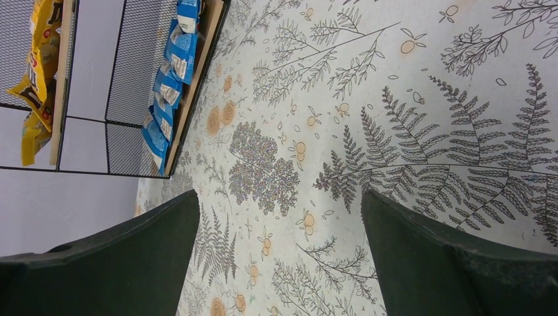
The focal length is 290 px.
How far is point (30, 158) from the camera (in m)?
0.38
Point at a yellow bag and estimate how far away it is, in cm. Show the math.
Location: (45, 21)
Edges: (29, 23), (60, 23)
Size in the image = 60 - 29 = 31 px
True size ≈ 3.1 cm
Depth = focal length · true size / size in the image = 290 · 3.1 / 31 = 29.0 cm
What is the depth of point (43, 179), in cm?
61.3
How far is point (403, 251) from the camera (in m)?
0.10
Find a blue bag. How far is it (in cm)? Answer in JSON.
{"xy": [156, 141], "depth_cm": 46.1}
